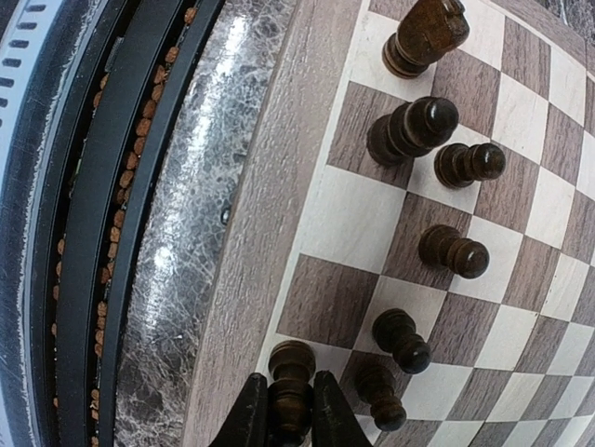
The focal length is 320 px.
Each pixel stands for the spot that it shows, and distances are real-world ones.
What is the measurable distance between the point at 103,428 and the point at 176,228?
137mm

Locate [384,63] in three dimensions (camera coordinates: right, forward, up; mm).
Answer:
(33, 99, 56)

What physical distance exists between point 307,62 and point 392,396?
119mm

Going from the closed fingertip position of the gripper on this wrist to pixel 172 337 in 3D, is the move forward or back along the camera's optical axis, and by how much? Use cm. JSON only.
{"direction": "forward", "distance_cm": 4.1}

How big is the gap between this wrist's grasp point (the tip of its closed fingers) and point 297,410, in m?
0.024

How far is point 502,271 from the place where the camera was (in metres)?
0.109

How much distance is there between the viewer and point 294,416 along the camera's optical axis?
0.227 ft

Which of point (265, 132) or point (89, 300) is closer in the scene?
point (265, 132)

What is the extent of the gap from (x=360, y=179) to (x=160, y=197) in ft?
0.266

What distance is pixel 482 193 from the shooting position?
0.105 metres

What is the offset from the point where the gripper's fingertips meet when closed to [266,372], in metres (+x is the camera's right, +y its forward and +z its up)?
(-0.009, 0.018, -0.004)

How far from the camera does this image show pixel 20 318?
126mm

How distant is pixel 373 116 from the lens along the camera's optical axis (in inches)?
3.99

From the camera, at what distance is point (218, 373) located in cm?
11.2

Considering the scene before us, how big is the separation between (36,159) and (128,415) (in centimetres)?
14.2

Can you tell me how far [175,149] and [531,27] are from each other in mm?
170

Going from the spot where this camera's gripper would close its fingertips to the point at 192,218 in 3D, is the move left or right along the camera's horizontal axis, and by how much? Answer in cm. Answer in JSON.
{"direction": "left", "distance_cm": 4.0}

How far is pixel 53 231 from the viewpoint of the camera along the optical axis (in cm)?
12.7

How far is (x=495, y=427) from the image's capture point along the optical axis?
0.120m

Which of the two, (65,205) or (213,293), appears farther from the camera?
(65,205)

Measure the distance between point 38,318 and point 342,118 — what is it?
0.177 metres

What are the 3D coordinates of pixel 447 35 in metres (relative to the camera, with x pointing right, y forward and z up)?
(0.041, 0.066, 0.049)

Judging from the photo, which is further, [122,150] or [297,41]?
[122,150]

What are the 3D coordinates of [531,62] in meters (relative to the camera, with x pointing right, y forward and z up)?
(0.106, 0.099, 0.070)

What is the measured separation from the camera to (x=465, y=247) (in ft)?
0.272
